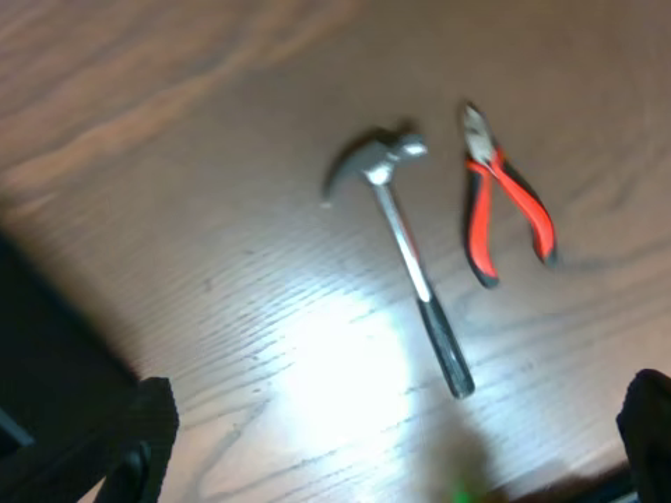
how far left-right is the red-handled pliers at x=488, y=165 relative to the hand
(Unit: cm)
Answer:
That's 6.7cm right.
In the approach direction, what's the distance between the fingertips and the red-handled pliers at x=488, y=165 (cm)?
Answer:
Around 18.9cm forward.
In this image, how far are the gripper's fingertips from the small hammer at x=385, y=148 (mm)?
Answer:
About 185mm straight-line.
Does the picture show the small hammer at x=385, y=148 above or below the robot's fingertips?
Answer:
In the picture, the small hammer at x=385, y=148 is above the robot's fingertips.
